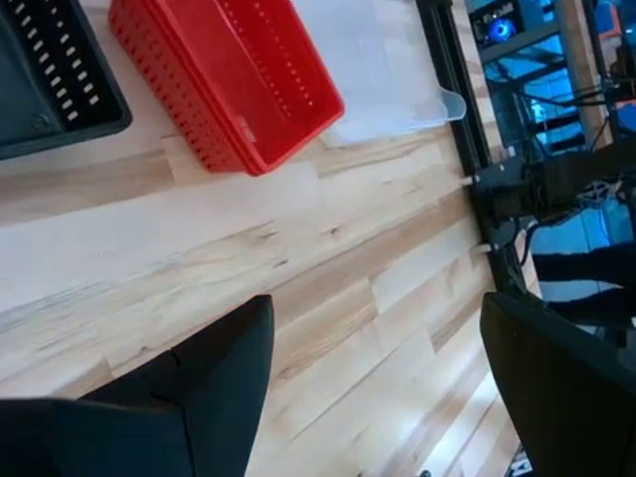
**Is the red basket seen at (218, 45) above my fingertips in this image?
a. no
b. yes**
b

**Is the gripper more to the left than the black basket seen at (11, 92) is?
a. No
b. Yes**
a

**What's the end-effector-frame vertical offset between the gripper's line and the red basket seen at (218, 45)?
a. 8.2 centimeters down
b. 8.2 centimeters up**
b

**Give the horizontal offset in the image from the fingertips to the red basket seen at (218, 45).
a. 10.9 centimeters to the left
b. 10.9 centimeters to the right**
a

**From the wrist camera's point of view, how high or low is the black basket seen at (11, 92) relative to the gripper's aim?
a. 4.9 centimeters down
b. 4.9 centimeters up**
b

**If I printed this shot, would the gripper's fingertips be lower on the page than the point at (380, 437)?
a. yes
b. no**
b

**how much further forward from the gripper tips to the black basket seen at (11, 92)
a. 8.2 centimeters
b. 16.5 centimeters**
b

